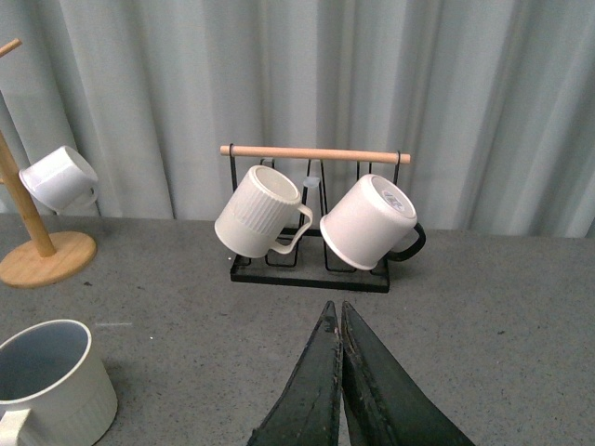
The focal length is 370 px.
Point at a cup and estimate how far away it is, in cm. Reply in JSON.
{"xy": [265, 200], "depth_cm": 43.6}
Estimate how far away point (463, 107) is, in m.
0.555
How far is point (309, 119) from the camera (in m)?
0.570
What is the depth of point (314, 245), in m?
0.604
